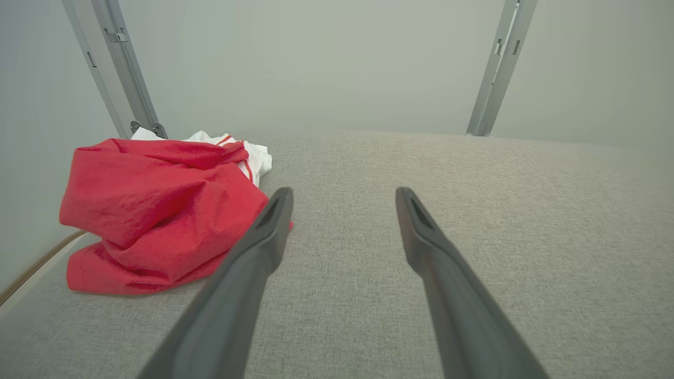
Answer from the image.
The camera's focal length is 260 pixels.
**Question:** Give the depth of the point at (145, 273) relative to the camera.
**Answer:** 19.0 centimeters from the camera.

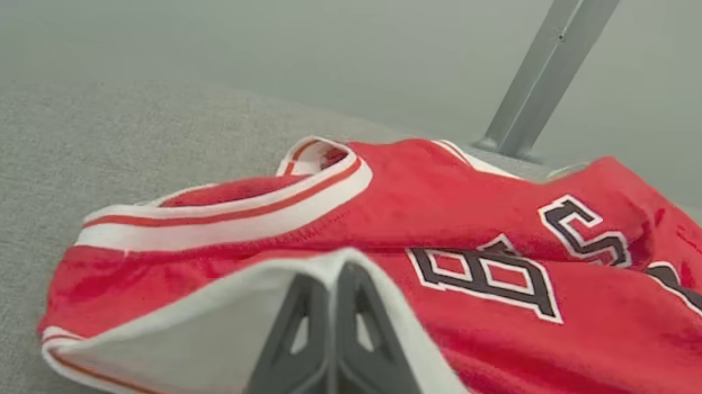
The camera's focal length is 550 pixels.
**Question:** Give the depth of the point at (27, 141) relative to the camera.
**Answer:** 27.1 centimeters from the camera.

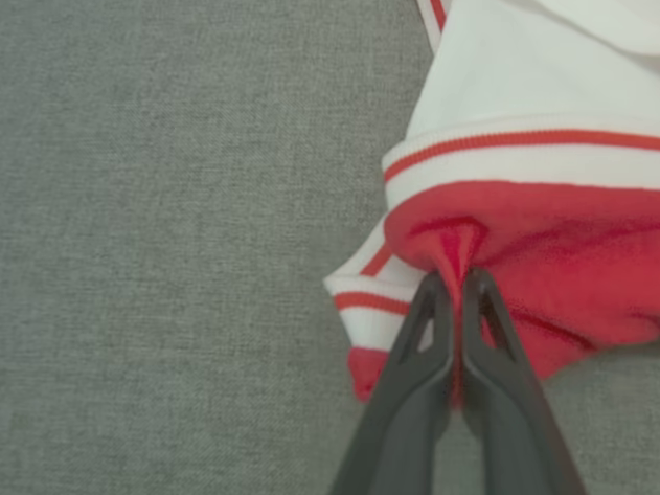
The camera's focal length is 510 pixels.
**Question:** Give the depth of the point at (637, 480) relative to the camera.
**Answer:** 11.3 centimeters from the camera.

